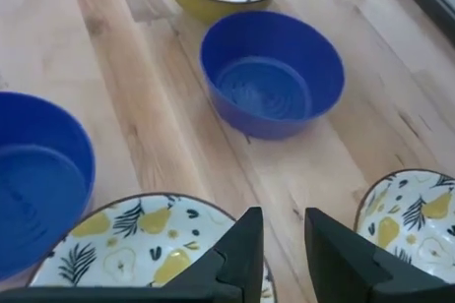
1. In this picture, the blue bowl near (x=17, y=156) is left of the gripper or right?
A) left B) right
A
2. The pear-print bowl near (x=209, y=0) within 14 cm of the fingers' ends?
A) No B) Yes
A
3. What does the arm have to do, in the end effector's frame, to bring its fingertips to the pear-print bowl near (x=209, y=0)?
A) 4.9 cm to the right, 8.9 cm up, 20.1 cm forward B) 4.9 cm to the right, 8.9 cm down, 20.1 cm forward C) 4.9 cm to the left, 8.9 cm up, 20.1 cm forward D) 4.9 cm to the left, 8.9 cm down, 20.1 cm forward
C
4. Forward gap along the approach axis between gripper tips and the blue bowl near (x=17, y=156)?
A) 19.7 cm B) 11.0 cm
B
